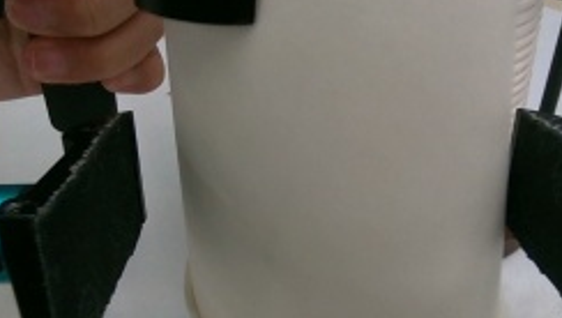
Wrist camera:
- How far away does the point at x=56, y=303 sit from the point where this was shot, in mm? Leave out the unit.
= 74
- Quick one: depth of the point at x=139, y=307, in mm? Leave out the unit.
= 227
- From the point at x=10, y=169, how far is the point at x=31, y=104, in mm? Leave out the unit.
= 104
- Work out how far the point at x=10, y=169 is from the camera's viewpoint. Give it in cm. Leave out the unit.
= 34.2
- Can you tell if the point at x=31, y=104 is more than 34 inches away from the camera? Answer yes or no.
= no
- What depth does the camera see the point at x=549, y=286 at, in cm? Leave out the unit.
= 21.0
